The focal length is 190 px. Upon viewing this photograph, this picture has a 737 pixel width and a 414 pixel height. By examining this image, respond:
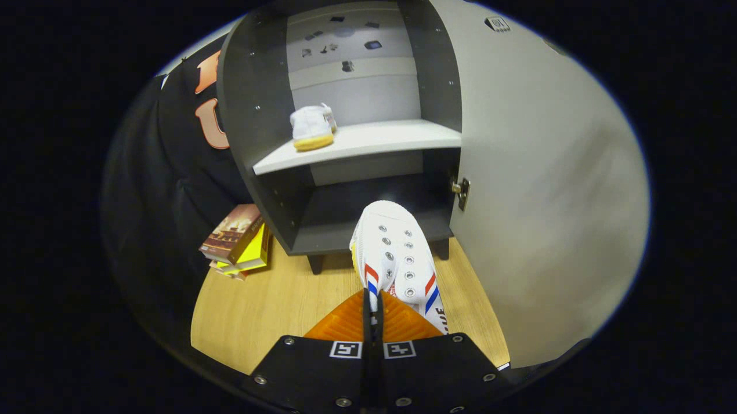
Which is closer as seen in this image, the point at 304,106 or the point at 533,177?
the point at 533,177

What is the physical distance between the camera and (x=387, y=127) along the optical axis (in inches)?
13.91

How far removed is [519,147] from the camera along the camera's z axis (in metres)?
0.140

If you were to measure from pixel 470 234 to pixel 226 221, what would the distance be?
0.682 meters

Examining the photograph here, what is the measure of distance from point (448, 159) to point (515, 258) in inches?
9.71

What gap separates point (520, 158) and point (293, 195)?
1.428ft

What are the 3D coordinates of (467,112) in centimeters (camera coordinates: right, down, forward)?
(13.9, -15.7, 21.2)

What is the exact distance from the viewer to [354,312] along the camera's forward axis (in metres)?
0.102

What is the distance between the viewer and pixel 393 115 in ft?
1.498

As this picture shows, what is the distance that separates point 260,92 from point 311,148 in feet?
0.656

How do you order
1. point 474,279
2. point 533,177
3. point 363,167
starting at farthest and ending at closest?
point 363,167, point 474,279, point 533,177

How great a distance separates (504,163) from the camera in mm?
175

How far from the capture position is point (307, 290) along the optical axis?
1.329ft

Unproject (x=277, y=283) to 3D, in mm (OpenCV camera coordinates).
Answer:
(-241, 226, 421)

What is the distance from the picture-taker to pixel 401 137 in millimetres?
276

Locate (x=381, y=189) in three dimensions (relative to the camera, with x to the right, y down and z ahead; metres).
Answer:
(0.037, -0.056, 0.539)

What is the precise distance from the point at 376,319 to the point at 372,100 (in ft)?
1.705

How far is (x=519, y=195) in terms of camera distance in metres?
0.159

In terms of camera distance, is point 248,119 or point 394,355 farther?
point 248,119

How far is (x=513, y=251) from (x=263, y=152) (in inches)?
16.57

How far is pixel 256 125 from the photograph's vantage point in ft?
0.855

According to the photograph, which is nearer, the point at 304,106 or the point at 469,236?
the point at 469,236

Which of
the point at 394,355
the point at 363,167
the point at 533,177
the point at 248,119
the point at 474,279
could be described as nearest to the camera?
the point at 394,355
